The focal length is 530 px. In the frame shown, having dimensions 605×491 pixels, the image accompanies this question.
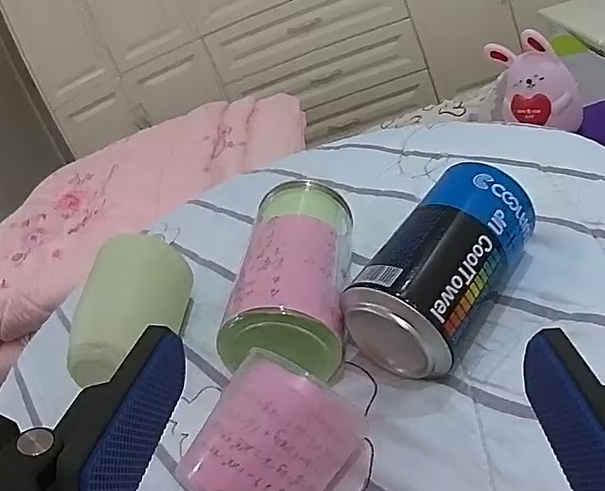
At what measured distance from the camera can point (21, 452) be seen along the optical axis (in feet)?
0.240

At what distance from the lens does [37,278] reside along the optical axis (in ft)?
3.251

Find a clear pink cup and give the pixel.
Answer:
[269,453]

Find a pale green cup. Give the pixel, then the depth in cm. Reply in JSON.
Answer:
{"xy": [128, 305], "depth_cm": 33.2}

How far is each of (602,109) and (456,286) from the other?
561 millimetres

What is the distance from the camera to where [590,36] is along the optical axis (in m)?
1.159

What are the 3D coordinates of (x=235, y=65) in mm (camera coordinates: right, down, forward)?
(-278, -718, 2031)

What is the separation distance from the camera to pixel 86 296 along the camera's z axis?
35.0cm

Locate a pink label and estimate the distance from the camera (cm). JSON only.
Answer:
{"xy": [293, 286], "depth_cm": 27.0}

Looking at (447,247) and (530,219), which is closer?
(447,247)

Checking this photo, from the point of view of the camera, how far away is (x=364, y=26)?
1.911 metres

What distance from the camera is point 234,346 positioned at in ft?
0.888

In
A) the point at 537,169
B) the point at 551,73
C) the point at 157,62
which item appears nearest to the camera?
the point at 537,169

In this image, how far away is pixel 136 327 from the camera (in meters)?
0.325

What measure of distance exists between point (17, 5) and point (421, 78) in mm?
1793

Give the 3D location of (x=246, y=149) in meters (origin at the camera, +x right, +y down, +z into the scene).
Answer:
(-0.146, -0.247, 1.352)

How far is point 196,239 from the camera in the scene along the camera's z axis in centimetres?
49.5

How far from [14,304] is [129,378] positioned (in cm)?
104.8

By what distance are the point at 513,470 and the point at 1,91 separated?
3.734 meters

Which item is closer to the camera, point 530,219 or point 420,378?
point 420,378

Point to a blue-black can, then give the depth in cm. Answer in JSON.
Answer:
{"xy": [441, 266], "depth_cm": 24.0}
